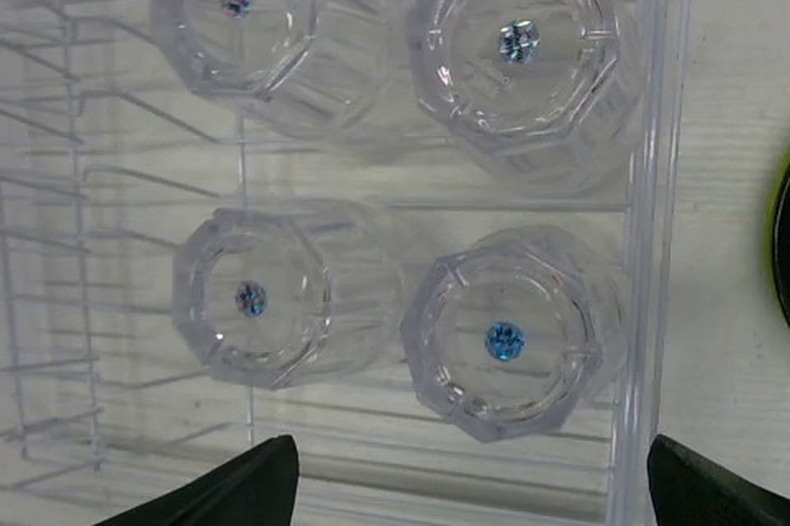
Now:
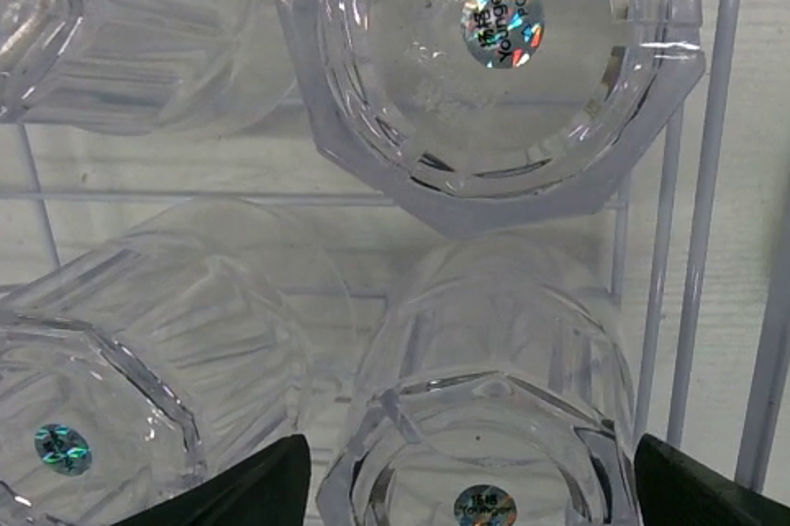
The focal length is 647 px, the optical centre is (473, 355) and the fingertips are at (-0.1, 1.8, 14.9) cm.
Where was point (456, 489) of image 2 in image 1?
[487, 323]
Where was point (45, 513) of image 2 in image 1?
[229, 344]
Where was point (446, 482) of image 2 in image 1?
[481, 319]
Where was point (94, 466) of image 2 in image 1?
[266, 311]
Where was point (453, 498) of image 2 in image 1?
[485, 330]
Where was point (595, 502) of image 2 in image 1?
[577, 332]
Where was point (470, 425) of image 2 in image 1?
[498, 281]
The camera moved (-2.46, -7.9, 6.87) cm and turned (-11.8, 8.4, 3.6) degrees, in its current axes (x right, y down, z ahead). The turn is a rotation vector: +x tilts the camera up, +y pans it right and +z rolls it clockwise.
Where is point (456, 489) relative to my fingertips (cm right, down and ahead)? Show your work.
Same point in image 1: (487, 323)
Lens distortion: small
With the camera's turn undone = (487, 323) rotated by (11.8, -8.4, -3.6) degrees = (384, 187)
Shift in y = 187 - 489 = -302 px
Pixels from centre = 187 - 355 = -168 px
Depth = (focal length * move down - pixels from centre * move ahead) / shift = (647 * (-7.9) - (-168) * 6.87) / (-302) = (-5111.3 - (-1154.16)) / (-302) = -3957.14 / (-302) = 13.1 cm
Right of the camera = (x - centre x) * depth / focal length = (456 - 473) * 13.1 / 647 = -0.3 cm
Down from the camera = (y - centre y) * depth / focal length = (489 - 355) * 13.1 / 647 = 2.7 cm
From the fingertips = (right, down, depth) - fingertips = (-0.3, 2.7, 13.1) - (-0.1, 1.8, 14.9) = (-0.2, 0.9, -1.8) cm
Between the fingers? yes
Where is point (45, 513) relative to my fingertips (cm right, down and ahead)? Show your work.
Same point in image 1: (229, 344)
Lens distortion: small
With the camera's turn undone = (229, 344) rotated by (11.8, -8.4, -3.6) degrees = (101, 223)
Shift in y = 223 - 513 = -290 px
Pixels from centre = 223 - 355 = -132 px
Depth = (focal length * move down - pixels from centre * move ahead) / shift = (647 * (-7.9) - (-132) * 6.87) / (-290) = (-5111.3 - (-906.84)) / (-290) = -4204.46 / (-290) = 14.5 cm
Right of the camera ~ -9.8 cm
Down from the camera ~ 3.6 cm
From the fingertips = (right, down, depth) - fingertips = (-9.8, 3.6, 14.5) - (-0.1, 1.8, 14.9) = (-9.7, 1.8, -0.4) cm
Between the fingers? no
